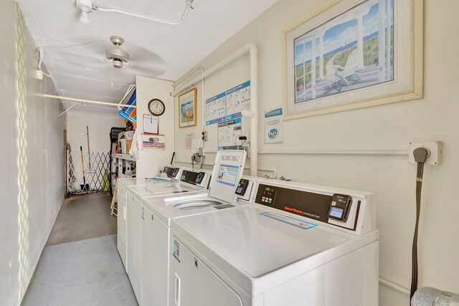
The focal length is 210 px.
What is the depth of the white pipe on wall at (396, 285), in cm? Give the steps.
Opposite edges: (378, 279), (409, 293)
True size: about 16.3 cm
Size in the image = sqrt((409 - 378)^2 + (293 - 279)^2) = 34 px
Distance = focal length * true size / size in the image = 210 * 16.3 / 34 = 100.7 cm
